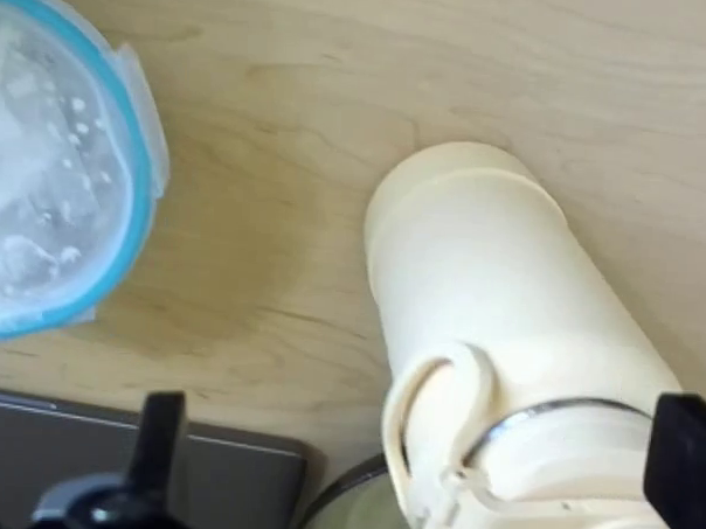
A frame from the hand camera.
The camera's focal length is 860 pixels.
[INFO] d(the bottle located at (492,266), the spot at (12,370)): 11.9 inches.
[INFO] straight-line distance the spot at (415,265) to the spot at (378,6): 5.4 inches.
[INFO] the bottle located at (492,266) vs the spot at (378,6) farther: The spot at (378,6).
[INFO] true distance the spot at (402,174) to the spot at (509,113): 2.4 inches.
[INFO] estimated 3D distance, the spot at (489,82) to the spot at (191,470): 10.8 inches.
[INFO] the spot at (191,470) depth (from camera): 19.7 inches.
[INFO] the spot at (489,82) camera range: 17.0 inches.
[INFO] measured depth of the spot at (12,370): 18.9 inches.
